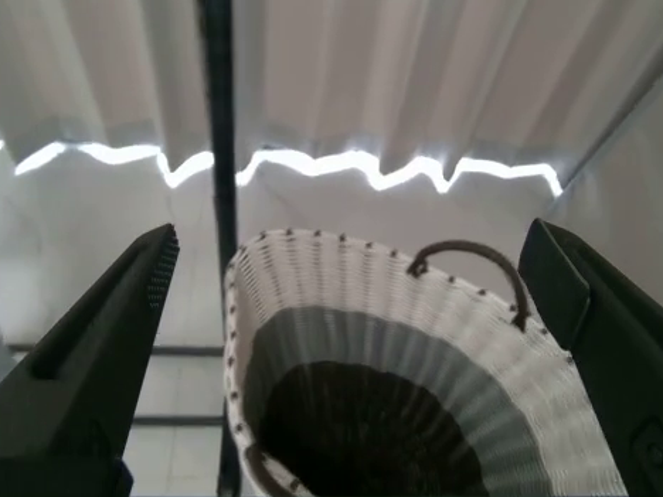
(1) depth from camera for point (x=81, y=349)
(in meters)
Solution: 0.100 m
(2) Tell me how far into the scene point (x=415, y=208) sits, measured from the camera. (in meters)
Solution: 1.322 m
(3) In this picture, how far from the camera is point (x=77, y=89)? (in meters)
Solution: 1.127 m
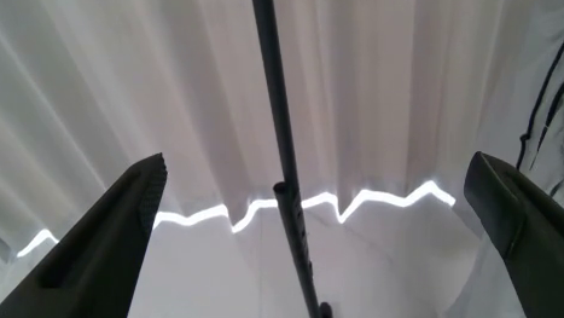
(4) depth from camera for point (x=226, y=116)
(in meters)
Solution: 1.271 m
(5) Tell me how far into the scene point (x=437, y=167) sits, measured from the camera. (in meters)
Solution: 1.447 m
(6) In this picture, how far from the camera is point (x=220, y=282)? (in meters)
Solution: 1.310 m
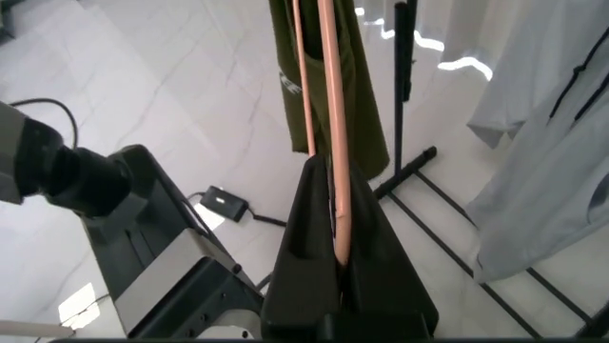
(7) depth from camera for point (x=233, y=200)
(in meters)
Solution: 1.346 m
(8) Tell me how far into the scene point (x=115, y=185) sits, measured from the camera. (in meters)
Solution: 0.436 m
(9) In this picture, how far from the camera is point (x=437, y=34)? (in meters)
Solution: 1.478 m
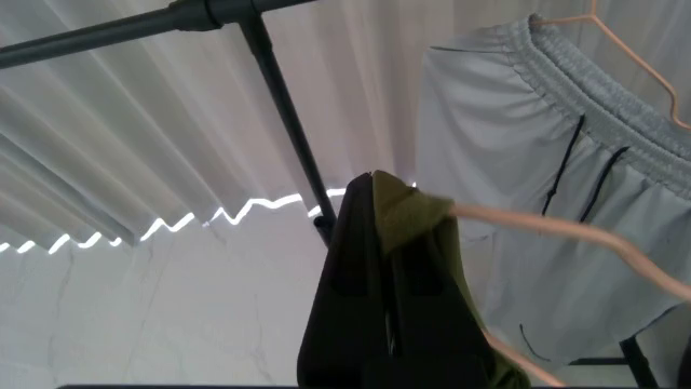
(10) depth from camera for point (x=306, y=95)
(in meters)
Solution: 1.167 m
(11) Tell me how far into the scene point (x=444, y=151) sits, measured from the camera. (in meters)
Solution: 0.641 m
(12) In this picture, how far from the camera is point (x=582, y=152)? (in meters)
Solution: 0.421 m
